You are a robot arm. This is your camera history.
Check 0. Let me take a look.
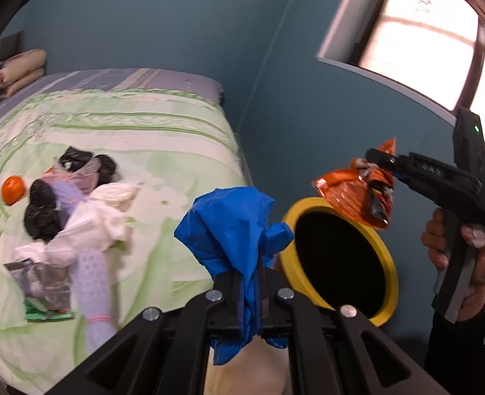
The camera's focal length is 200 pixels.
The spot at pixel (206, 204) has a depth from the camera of 11.3 centimetres.
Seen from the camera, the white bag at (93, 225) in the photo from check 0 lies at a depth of 16.0 centimetres.
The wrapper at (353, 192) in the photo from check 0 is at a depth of 18.0 centimetres.
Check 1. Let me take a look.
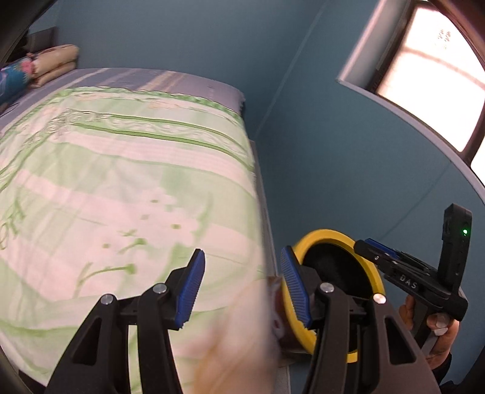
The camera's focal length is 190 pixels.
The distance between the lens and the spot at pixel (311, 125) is 85.2 centimetres.
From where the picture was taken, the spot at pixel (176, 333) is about 16.7 centimetres away.
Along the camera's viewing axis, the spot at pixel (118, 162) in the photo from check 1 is 31.9 centimetres out.
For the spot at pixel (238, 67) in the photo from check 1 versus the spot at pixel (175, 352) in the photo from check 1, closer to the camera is the spot at pixel (175, 352) in the photo from check 1.
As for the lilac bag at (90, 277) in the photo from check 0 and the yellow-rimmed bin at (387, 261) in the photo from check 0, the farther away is the yellow-rimmed bin.
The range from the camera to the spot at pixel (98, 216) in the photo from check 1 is 22.7 centimetres.
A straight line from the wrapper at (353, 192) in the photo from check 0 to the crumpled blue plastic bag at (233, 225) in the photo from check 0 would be 14.0 centimetres long.
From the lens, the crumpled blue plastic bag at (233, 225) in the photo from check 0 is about 10.5 centimetres away.
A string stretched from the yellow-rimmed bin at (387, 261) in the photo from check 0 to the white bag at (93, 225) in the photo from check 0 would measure 49.0 centimetres.
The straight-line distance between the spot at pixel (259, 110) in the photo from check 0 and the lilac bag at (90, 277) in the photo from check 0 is 144.7 centimetres.
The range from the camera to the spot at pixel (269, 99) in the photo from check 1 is 144.6 centimetres.
